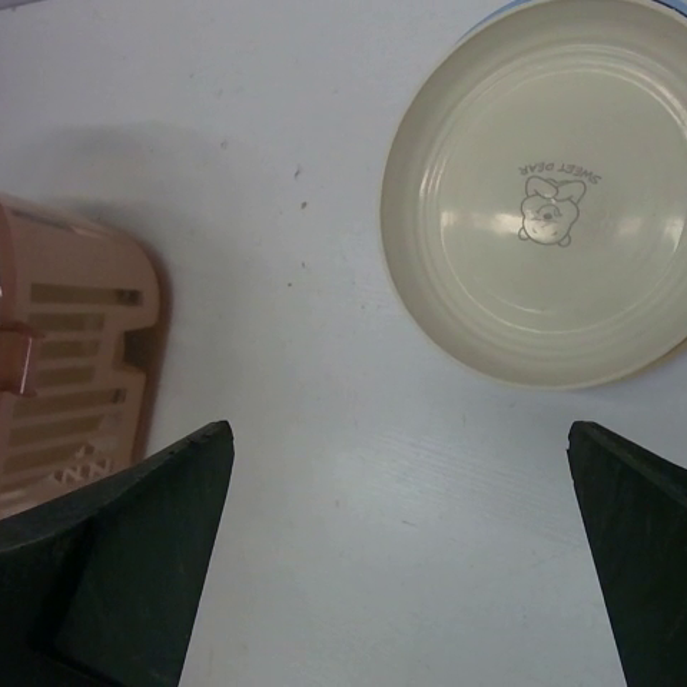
To be level with the small bear drawing located at column 551, row 201, the gripper must still advance 17.1 centimeters.
Compared with the jaws, the dish rack located at column 65, row 321 is off to the left.
The approach-axis offset between the TCP and the dish rack located at column 65, row 321 is 21.0 centimeters.
With the gripper as reference, the small bear drawing located at column 551, row 201 sits to the right.
